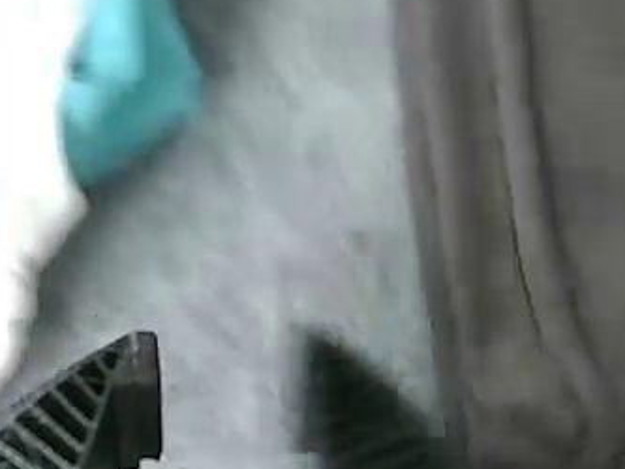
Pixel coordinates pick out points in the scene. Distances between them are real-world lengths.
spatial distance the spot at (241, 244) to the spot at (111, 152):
3.2 centimetres.
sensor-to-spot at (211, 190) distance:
17.0 centimetres.
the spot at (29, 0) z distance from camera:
14.4 centimetres.
